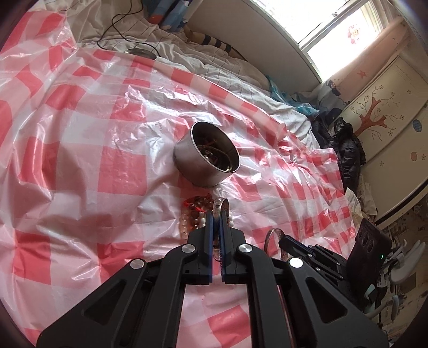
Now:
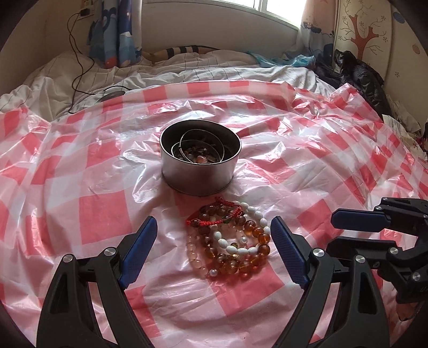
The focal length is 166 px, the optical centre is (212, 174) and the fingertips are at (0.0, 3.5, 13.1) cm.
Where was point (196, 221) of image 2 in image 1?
[193, 205]
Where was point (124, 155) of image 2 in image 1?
[150, 124]
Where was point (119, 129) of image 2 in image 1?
[146, 95]
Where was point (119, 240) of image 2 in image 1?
[133, 199]
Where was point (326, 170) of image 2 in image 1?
[281, 208]
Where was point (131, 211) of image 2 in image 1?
[149, 178]
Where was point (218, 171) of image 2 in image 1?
[217, 175]
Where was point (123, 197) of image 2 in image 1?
[144, 163]
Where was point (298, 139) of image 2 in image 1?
[271, 176]
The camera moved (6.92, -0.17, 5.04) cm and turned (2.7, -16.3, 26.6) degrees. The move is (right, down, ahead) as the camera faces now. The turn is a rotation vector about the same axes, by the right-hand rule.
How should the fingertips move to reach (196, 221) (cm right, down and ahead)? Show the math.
Match in image 1: (193, 205)
Lens distortion: small
Corrected for the turn = (193, 205) rotated by (-2.7, 16.3, -26.6) degrees = (257, 208)
Disparity in x = 257 - 196 = 61 px
Pixels from centre = 257 - 212 = 45 px
Depth = (focal length * move right - pixels from centre * move ahead) / disparity = (166 * 6.92 - 45 * 5.04) / 61 = (1148.72 - 226.8) / 61 = 921.92 / 61 = 15.1 cm
Right of the camera = (x - centre x) * depth / focal length = (196 - 212) * 15.1 / 166 = -1.5 cm
Down from the camera = (y - centre y) * depth / focal length = (221 - 174) * 15.1 / 166 = 4.3 cm
Offset = (right, down, depth) - fingertips = (-1.5, 4.3, 15.1) - (0.0, 3.5, 13.1) = (-1.5, 0.8, 2.0) cm
Would closing now pinch that exact spot? no
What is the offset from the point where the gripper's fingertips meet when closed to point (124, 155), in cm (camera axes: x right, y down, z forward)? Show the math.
Match in image 1: (150, 124)
Lens distortion: significant, but it mostly cancels in the depth
Corrected for the turn = (150, 124) rotated by (-2.7, 16.3, -26.6) degrees = (186, 155)
Disparity in x = 186 - 124 = 62 px
Pixels from centre = 186 - 212 = -26 px
Depth = (focal length * move right - pixels from centre * move ahead) / disparity = (166 * 6.92 - (-26) * 5.04) / 62 = (1148.72 - (-131.04)) / 62 = 1279.76 / 62 = 20.6 cm
Right of the camera: about -12.3 cm
Down from the camera: about -2.7 cm
Offset = (right, down, depth) - fingertips = (-12.3, -2.7, 20.6) - (0.0, 3.5, 13.1) = (-12.3, -6.2, 7.5) cm
Would closing now pinch that exact spot? no
